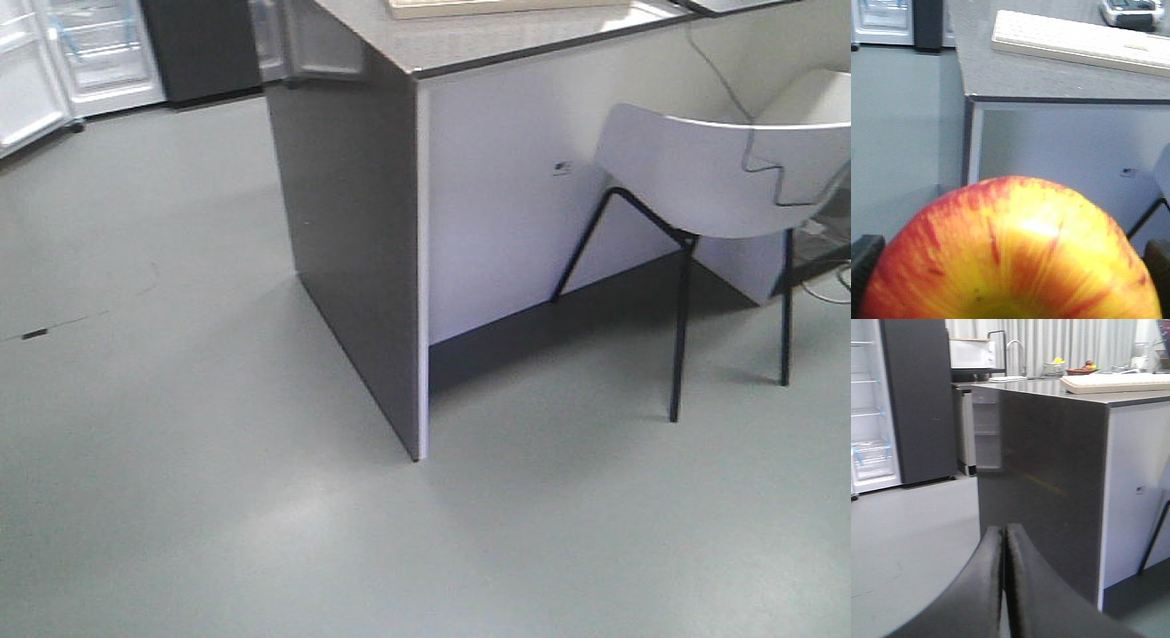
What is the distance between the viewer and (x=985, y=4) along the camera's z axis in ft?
3.857

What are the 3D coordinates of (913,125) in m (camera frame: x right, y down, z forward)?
(-0.509, -0.178, 2.316)

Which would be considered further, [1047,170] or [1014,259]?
[1047,170]

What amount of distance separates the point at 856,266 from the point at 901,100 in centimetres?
248.8

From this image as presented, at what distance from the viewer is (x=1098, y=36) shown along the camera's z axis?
3.285ft

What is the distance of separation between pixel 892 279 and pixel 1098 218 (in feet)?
0.159

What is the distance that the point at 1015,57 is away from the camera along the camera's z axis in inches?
37.59

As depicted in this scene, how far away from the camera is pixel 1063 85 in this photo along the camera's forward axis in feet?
2.899

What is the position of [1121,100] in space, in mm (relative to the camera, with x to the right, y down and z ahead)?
(221, -117, 875)

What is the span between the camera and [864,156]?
2.080 metres

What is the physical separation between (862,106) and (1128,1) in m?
1.654

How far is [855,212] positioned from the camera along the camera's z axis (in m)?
1.806

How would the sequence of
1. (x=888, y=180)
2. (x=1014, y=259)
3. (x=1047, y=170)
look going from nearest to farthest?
1. (x=1014, y=259)
2. (x=1047, y=170)
3. (x=888, y=180)

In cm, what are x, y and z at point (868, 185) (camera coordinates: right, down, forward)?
(-62.2, 11.3, 193.6)

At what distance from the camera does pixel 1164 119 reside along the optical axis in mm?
1242

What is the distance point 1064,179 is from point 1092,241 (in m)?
1.268

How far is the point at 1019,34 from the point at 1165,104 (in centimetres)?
34.9

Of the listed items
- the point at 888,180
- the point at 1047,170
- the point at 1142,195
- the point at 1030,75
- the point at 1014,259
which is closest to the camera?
the point at 1014,259

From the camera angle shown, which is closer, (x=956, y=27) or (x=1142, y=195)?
(x=956, y=27)

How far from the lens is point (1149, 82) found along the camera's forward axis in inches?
36.87

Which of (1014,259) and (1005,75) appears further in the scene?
(1005,75)

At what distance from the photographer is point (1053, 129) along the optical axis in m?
1.194

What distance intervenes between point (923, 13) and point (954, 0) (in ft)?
5.781
